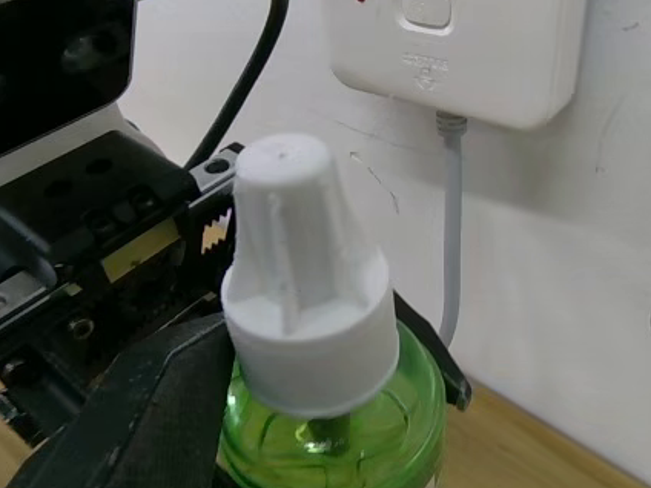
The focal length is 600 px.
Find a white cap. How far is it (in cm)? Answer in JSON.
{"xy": [309, 307], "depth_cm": 8.7}
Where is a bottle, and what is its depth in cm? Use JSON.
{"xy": [335, 415], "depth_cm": 9.6}
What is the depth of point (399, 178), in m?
0.33
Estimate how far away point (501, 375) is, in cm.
35.8
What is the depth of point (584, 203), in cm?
26.1
